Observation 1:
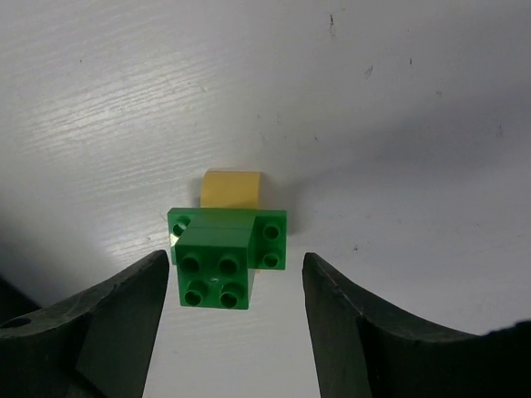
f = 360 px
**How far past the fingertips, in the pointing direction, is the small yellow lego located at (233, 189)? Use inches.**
2.3

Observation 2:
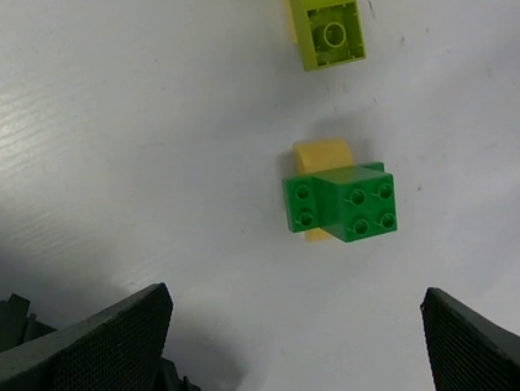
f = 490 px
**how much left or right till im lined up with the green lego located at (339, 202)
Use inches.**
0.7 to the right

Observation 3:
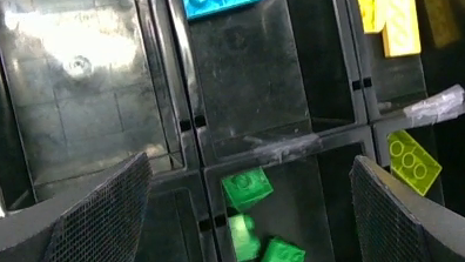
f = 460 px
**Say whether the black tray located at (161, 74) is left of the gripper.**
Yep

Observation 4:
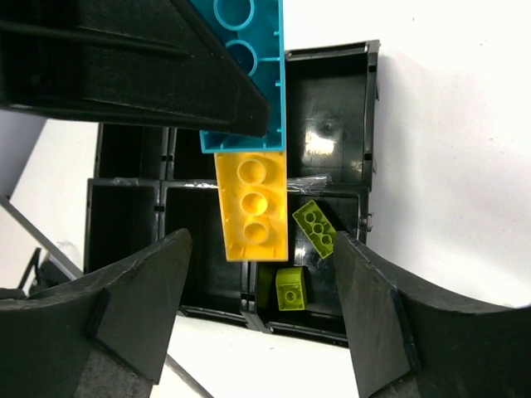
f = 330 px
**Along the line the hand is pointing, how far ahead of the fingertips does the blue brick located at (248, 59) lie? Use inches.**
1.1

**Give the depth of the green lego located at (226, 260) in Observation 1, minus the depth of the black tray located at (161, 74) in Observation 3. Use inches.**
-5.1

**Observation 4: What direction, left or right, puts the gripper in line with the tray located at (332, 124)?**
right

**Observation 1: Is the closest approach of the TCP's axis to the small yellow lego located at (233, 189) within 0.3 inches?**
Nope

